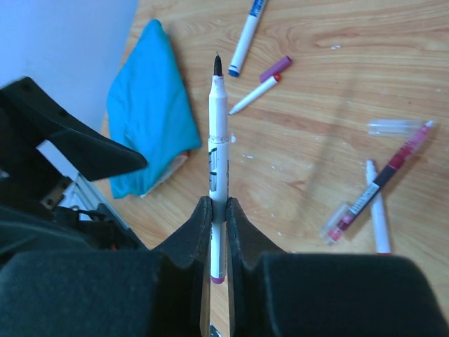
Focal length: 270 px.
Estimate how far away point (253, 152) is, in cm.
33.9
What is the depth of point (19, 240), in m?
0.168
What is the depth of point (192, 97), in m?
0.448
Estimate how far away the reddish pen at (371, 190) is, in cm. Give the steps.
Physical size ≈ 12.4 cm
Edge pixels: (325, 239), (428, 132)
Size in pixels = √((428 − 325)² + (239 − 132)²) = 149 px
Distance = focal length × physical size / size in pixels = 270 × 12.4 / 149 = 22.5 cm
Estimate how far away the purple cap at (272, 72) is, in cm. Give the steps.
Physical size ≈ 4.3 cm
Edge pixels: (260, 81), (290, 59)
Size in pixels = √((290 − 260)² + (81 − 59)²) = 37 px
Distance = focal length × physical size / size in pixels = 270 × 4.3 / 37 = 31.4 cm
